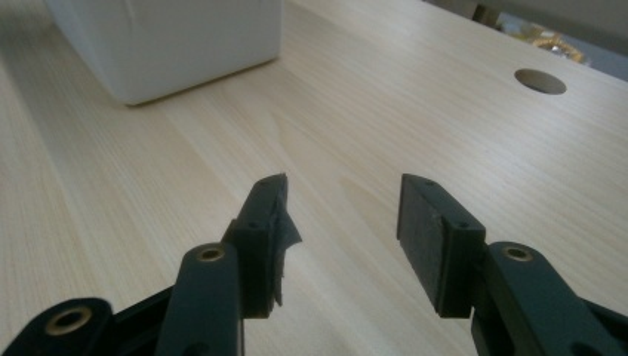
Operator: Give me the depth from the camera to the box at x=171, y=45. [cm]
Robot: 25.9 centimetres
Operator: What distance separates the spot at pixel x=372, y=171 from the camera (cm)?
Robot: 23.4 centimetres
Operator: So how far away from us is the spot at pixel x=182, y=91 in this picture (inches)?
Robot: 11.4 inches
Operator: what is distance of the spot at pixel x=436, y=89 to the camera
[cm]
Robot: 30.2 centimetres
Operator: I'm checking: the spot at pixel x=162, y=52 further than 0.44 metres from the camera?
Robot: No
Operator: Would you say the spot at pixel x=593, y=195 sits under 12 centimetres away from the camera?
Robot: No
